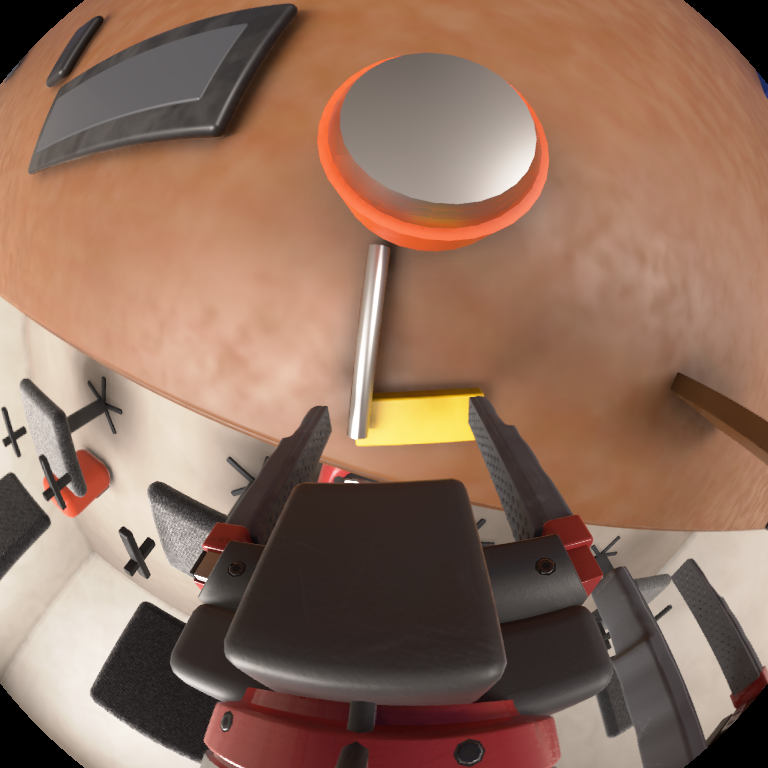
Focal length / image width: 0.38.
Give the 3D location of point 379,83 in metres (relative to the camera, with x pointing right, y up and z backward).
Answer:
(-0.002, 0.116, -0.071)

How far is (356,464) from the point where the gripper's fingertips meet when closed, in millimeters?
81

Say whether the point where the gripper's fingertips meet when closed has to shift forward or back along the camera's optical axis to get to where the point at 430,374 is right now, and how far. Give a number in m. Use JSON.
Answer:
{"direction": "forward", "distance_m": 0.031}

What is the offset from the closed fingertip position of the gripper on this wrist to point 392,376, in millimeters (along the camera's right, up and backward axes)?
(-3, 23, -33)

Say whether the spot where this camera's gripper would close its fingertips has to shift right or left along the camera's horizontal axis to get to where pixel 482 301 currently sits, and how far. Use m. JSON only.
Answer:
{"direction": "right", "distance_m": 0.056}

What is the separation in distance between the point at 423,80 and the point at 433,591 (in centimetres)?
14.7

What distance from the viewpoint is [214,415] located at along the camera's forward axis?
0.222 metres

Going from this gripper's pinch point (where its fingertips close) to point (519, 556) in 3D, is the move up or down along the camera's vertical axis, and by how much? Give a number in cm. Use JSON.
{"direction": "down", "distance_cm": 1.9}

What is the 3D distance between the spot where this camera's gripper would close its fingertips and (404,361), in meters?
0.044

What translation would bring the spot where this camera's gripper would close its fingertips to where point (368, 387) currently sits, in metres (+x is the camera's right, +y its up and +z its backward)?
(-0.018, 0.016, -0.010)

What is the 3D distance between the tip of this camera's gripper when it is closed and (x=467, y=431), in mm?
59

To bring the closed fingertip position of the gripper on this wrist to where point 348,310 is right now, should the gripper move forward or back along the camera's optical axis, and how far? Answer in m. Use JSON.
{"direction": "forward", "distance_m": 0.019}

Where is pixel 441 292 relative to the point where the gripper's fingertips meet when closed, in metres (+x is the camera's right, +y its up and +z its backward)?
(0.028, 0.076, -0.012)

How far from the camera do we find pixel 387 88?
7.1 centimetres

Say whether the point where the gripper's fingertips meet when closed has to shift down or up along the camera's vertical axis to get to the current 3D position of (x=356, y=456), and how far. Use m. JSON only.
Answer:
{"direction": "down", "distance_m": 0.039}

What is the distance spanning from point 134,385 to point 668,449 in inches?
70.22

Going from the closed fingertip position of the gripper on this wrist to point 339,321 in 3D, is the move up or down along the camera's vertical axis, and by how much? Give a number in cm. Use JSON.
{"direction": "up", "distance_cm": 5.9}

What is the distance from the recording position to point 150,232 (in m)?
0.168

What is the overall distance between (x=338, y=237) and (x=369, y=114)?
0.097m

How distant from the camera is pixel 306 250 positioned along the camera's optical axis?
17.4cm
